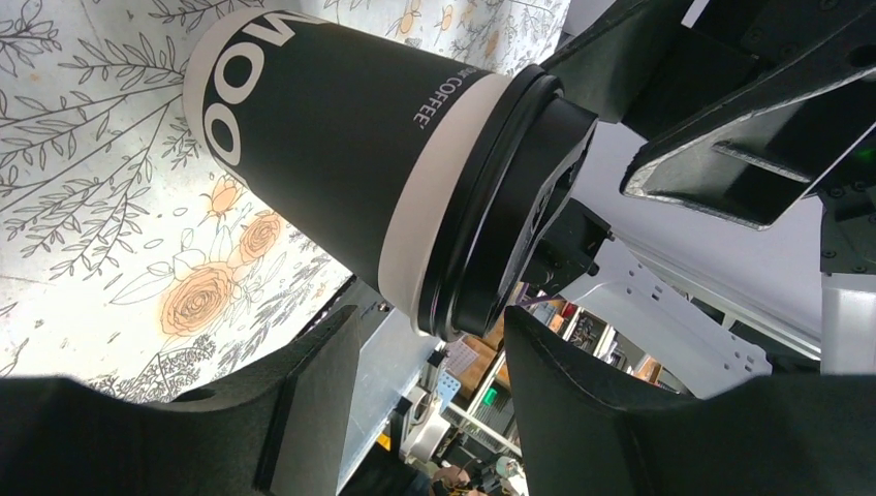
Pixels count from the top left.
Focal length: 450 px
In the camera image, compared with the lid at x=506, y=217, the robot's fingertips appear lower.
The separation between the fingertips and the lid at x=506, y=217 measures 5.5 centimeters.
